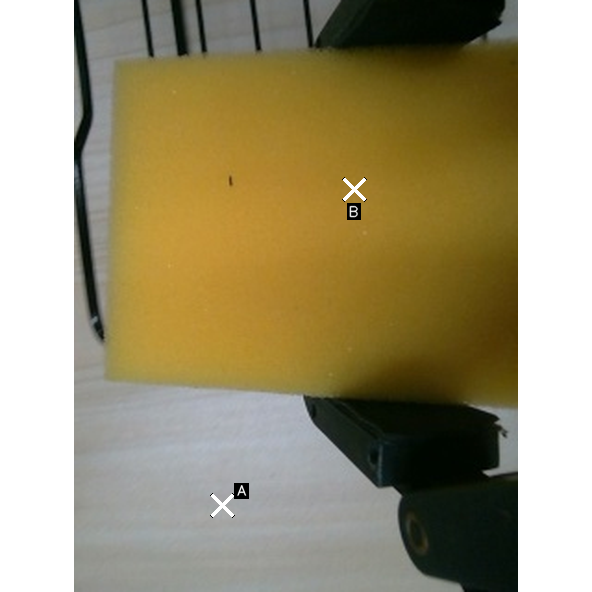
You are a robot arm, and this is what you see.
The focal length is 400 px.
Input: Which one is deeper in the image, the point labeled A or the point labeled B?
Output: the point labeled A
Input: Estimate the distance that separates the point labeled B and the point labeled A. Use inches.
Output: 6.3 in
